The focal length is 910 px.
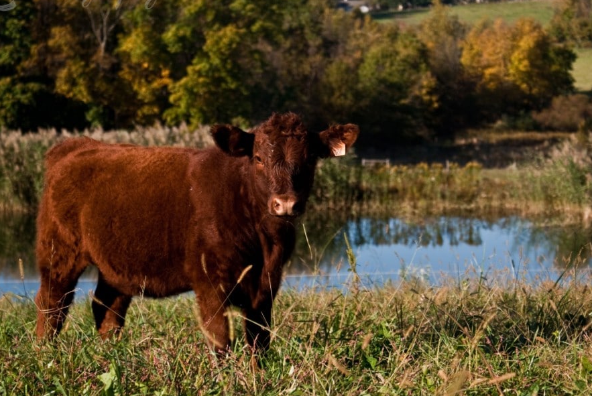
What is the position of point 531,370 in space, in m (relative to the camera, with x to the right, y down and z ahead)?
(1.26, 0.93, 4.90)

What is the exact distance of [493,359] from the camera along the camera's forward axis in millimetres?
5122

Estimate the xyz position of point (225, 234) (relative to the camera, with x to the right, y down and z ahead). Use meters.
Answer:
(-0.44, 0.23, 5.76)

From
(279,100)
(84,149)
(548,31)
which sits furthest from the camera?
(548,31)

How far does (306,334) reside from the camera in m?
5.35

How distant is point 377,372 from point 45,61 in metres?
39.1

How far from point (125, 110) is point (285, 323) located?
3729cm

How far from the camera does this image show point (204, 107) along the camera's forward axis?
40479mm

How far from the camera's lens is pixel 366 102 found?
53509 millimetres

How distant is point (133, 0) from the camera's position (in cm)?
4394

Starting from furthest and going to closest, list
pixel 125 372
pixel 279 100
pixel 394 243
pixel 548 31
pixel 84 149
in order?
1. pixel 548 31
2. pixel 279 100
3. pixel 394 243
4. pixel 84 149
5. pixel 125 372

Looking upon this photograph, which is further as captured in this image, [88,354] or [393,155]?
[393,155]

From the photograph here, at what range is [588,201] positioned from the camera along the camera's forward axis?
72.9 feet

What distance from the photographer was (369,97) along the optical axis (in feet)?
178

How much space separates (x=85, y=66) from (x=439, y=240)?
84.2 feet

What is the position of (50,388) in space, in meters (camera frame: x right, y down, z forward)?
(-1.19, 0.93, 4.46)

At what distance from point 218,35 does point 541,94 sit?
25.7 m

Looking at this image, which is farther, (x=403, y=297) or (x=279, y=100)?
(x=279, y=100)

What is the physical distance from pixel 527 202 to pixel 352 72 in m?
33.2

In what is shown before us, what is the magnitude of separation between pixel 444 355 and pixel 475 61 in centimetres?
6082

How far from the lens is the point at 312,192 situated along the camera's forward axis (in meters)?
24.4

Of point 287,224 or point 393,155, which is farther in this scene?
point 393,155

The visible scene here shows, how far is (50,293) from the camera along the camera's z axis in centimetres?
669
